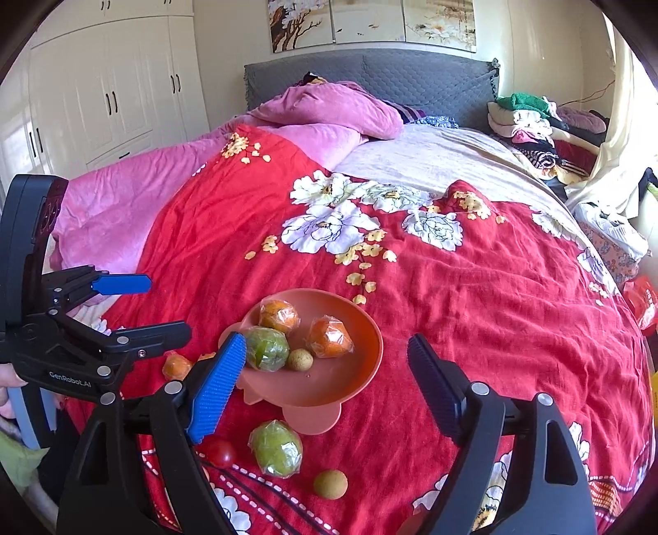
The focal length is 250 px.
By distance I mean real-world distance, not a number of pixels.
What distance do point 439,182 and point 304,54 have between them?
6.199 ft

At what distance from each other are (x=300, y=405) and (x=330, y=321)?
8.4 centimetres

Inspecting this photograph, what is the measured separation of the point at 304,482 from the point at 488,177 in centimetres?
83.9

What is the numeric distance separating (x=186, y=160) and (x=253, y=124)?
1.895 ft

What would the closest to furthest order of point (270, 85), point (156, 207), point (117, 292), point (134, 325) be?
point (117, 292), point (134, 325), point (156, 207), point (270, 85)

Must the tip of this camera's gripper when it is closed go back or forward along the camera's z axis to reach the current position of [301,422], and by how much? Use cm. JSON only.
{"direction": "forward", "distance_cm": 4.5}

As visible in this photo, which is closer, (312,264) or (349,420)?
(349,420)

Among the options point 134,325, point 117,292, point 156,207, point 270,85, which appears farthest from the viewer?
point 270,85

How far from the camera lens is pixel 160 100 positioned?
162.6 cm

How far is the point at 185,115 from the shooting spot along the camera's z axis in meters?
1.987

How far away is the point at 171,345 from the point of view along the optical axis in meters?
0.126

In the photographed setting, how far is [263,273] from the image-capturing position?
0.336 meters

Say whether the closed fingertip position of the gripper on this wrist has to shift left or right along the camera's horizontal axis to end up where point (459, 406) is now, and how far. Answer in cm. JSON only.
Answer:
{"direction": "right", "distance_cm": 4.1}

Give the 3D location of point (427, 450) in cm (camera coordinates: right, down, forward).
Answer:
(8.1, 14.2, 15.0)

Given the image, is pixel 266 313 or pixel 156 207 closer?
pixel 266 313

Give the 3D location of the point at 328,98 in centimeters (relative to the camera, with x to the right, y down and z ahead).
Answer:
(1.0, -63.4, 76.8)

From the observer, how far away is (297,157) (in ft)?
1.722

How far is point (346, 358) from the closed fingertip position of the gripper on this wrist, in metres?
0.118

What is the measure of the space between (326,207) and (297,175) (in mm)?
112

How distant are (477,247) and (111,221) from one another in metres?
0.657

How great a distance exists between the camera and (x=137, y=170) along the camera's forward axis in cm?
39.0

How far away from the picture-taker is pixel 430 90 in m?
1.387

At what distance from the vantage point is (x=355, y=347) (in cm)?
23.9

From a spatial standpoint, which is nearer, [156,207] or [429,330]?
[429,330]

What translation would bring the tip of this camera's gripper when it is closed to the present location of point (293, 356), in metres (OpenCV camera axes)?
(-0.031, 0.044, 0.100)

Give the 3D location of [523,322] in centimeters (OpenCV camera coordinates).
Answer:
(22.6, 5.9, 22.0)

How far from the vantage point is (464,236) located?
367mm
